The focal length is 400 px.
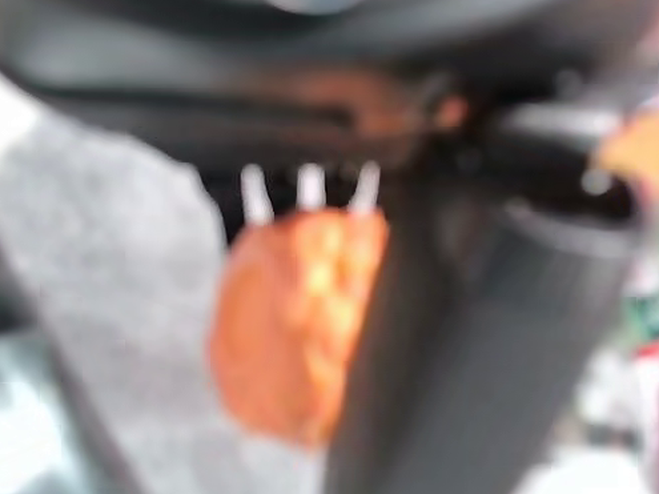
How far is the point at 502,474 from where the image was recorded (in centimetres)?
6.0

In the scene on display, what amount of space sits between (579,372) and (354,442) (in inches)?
1.44

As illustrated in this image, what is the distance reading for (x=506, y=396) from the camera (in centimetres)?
5.4

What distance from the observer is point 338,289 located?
0.117 meters

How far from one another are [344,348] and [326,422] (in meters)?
0.021

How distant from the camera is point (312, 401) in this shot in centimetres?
11.0

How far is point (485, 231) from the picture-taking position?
0.050 metres

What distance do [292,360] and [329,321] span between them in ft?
0.052

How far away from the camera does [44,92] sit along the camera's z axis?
0.049 meters

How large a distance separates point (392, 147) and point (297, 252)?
6.2 centimetres

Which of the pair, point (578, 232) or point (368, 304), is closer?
point (578, 232)

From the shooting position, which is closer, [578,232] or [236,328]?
[578,232]

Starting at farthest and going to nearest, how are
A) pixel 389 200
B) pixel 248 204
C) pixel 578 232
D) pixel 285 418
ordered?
pixel 248 204 > pixel 285 418 > pixel 389 200 > pixel 578 232

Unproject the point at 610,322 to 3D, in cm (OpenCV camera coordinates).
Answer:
(3.6, 1.0, 5.3)

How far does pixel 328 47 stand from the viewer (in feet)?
0.149

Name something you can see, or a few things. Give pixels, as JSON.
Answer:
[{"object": "orange fruit", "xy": [289, 322]}]

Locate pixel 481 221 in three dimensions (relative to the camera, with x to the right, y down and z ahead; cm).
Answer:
(1.8, -0.3, 5.0)

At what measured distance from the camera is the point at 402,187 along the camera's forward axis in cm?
6.4
